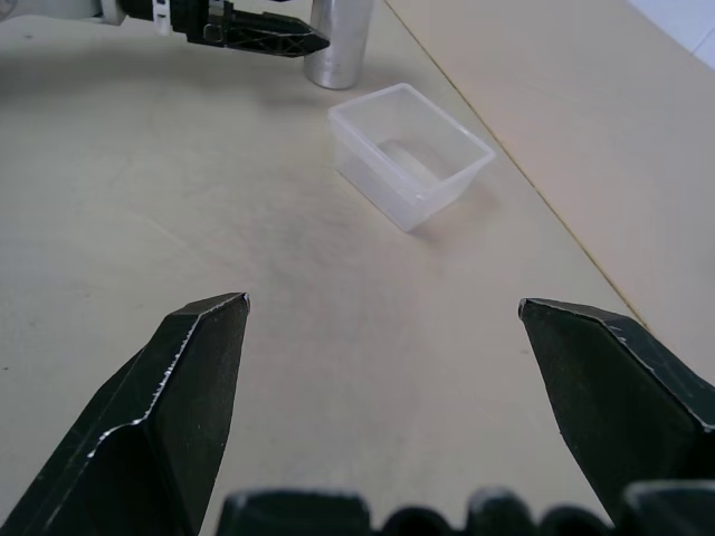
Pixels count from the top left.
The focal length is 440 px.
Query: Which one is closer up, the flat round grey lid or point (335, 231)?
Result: Flat round grey lid not found.
Query: Where in the image can you see the box?
Result: (412, 154)
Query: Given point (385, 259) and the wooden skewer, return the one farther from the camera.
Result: No wooden skewer in this image.
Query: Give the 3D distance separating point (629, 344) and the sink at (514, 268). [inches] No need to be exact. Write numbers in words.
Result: No sink in view.
Query: What's the range from the camera to point (184, 290) in inches? No need to be exact. Write numbers in words.
Result: Nine inches.
